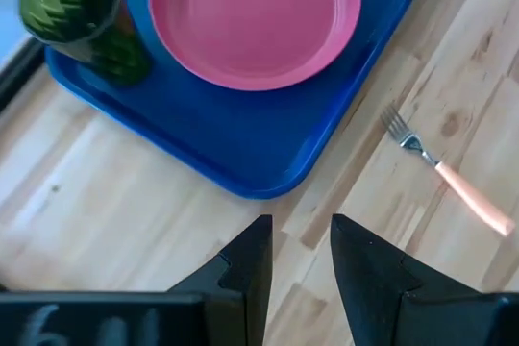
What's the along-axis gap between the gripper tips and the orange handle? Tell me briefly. Roughly 234 mm ahead of the tips.
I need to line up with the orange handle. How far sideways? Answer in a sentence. My estimate is 245 mm to the right.
